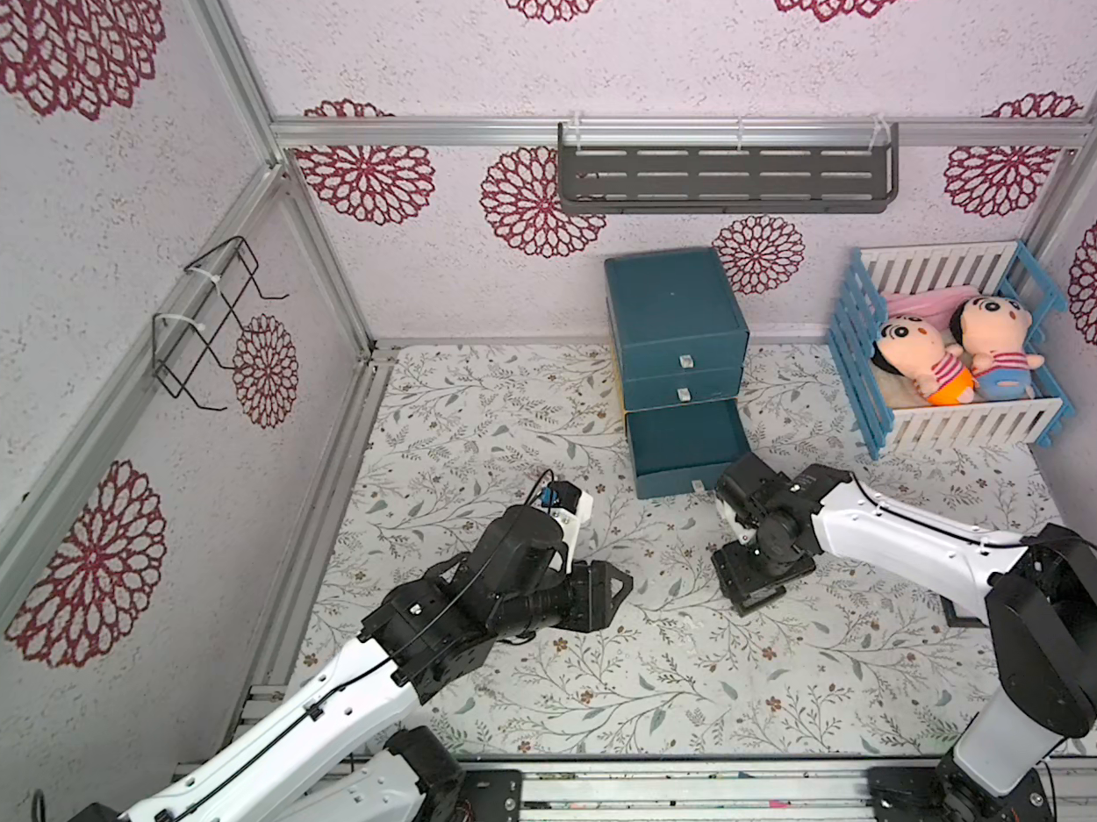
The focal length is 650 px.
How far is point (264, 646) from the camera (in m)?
0.929
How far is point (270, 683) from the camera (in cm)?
86.5
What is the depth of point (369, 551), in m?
0.967
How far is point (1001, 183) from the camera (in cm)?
105.0
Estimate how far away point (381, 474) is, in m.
1.059
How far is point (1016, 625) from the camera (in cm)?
46.0
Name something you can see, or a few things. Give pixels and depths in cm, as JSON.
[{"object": "blue white toy crib", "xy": [935, 346], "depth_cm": 104.5}, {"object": "plush doll orange shorts", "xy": [941, 371], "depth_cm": 104.3}, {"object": "pink crib blanket", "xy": [939, 304], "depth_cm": 114.8}, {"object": "plush doll blue shorts", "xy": [991, 330], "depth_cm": 104.2}]
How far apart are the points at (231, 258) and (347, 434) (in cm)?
38.4
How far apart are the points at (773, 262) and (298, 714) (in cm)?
97.9
